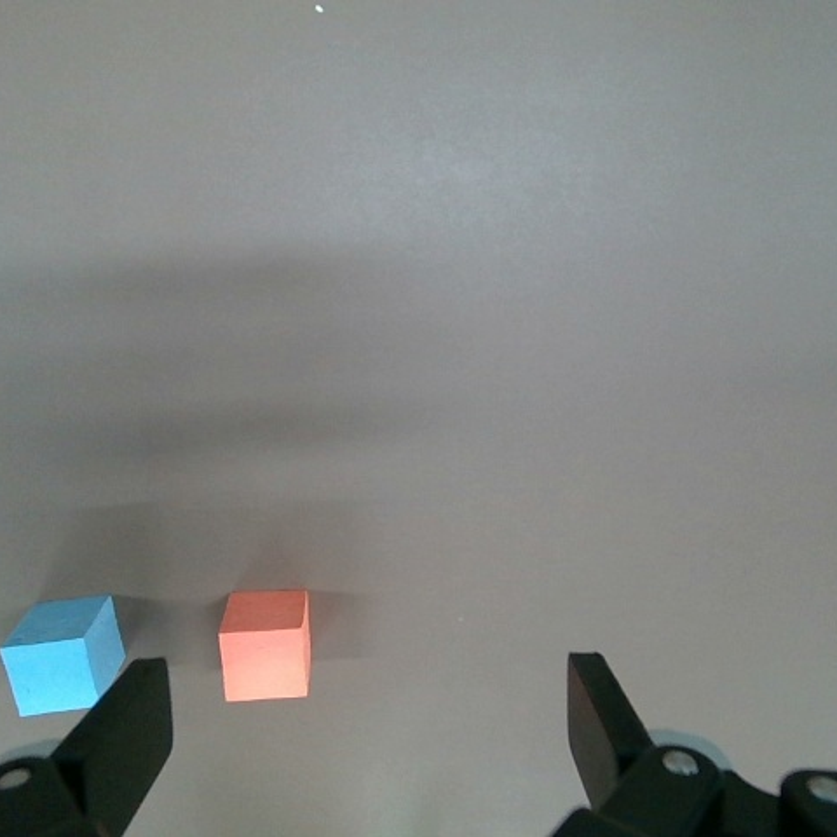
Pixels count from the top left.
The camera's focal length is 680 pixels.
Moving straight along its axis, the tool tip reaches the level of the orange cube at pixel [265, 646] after 31.8 cm.
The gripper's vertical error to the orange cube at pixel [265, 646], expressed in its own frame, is 14.3 cm down.
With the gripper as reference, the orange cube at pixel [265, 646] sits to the left.
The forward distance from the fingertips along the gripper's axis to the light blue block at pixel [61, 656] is 30.2 cm.
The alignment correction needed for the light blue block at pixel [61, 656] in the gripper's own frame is 23.8 cm to the left and 14.4 cm down.
